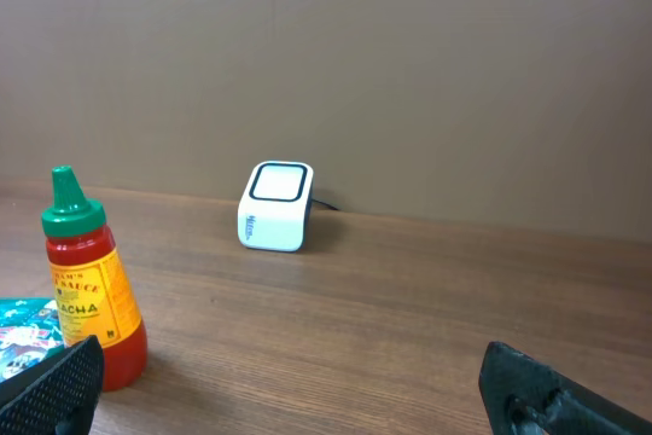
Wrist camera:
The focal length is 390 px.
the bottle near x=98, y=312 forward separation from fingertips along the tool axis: 6.2 in
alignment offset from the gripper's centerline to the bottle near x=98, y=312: left by 5.6 in; down by 4.4 in
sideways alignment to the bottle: left by 5.6 in
